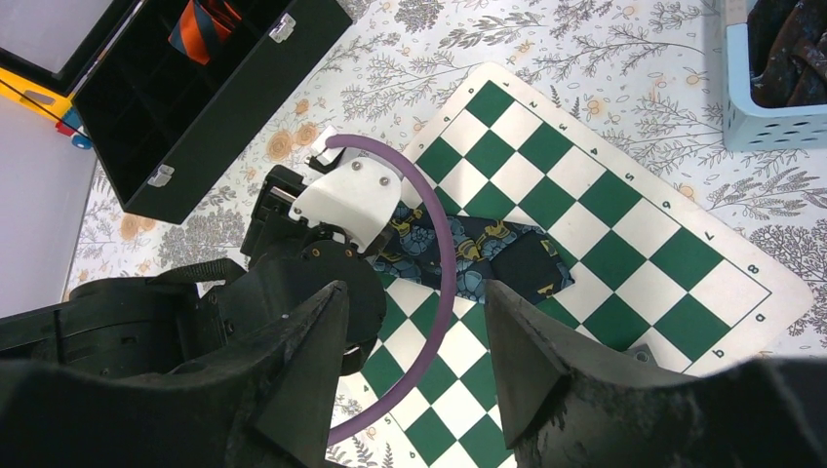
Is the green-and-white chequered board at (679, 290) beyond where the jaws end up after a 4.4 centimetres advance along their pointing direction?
Yes
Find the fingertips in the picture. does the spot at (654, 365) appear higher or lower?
Lower
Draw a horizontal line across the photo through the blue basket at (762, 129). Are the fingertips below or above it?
Below
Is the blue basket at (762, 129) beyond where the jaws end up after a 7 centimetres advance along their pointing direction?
Yes
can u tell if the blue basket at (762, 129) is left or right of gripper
Right
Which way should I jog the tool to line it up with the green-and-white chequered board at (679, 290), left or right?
Right
